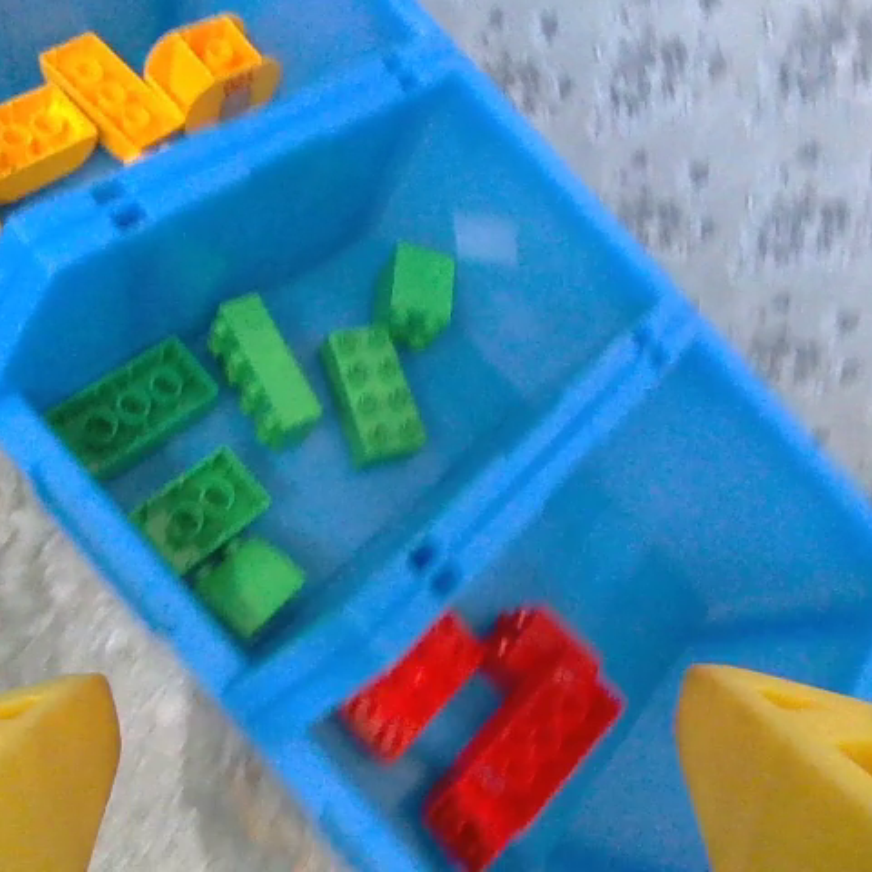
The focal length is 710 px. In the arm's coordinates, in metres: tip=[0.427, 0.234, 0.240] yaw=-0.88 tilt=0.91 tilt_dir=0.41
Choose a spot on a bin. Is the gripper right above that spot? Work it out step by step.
Bin: pixel (553, 309)
Spot straight below the gripper: (213, 741)
Error right in the image: about 0.135 m
Error up in the image: about 0.187 m
Image right, in the arm's axes = (cos(yaw), sin(yaw)) = (cos(-0.88), sin(-0.88)) = (0.637, -0.771)
Image up, in the arm's axes = (-sin(yaw), cos(yaw)) = (0.771, 0.637)
Move = error right * image right + error up * image up = 0.135 * (0.637, -0.771) + 0.187 * (0.771, 0.637) = (0.230, 0.015) m
New position = tip + move = (0.427, 0.234) + (0.230, 0.015) = (0.657, 0.249) m
Distance to move = sqrt(0.230^2 + 0.015^2) = 0.230 m
Lined up (within 0.02 m)? 0.230 >= 0.02, so no
